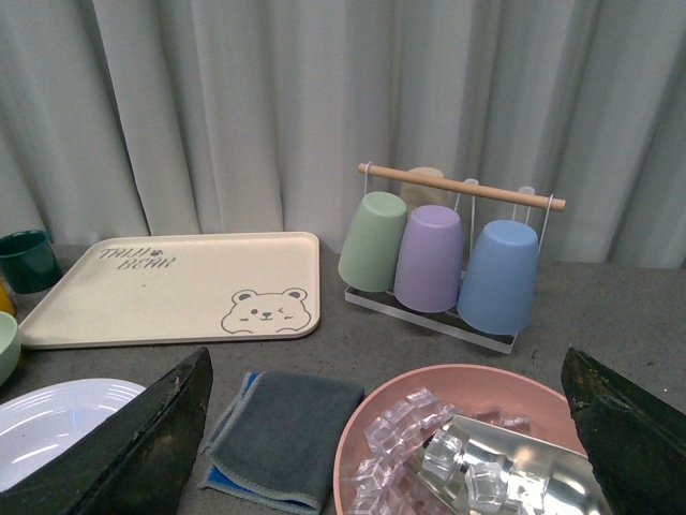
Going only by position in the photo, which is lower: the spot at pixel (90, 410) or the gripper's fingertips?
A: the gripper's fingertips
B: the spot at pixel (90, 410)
B
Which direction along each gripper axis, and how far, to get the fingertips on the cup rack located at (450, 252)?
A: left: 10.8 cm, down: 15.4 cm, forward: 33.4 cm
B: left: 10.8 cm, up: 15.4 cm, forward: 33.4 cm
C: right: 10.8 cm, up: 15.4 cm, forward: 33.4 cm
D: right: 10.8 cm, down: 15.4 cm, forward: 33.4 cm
D
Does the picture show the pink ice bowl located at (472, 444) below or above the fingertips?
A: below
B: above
A
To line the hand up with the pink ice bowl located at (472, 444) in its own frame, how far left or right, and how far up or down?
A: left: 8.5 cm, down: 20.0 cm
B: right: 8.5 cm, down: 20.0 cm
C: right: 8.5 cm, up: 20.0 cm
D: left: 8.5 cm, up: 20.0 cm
B
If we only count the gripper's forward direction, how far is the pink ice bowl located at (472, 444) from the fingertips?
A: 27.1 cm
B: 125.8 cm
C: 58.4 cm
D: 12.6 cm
D
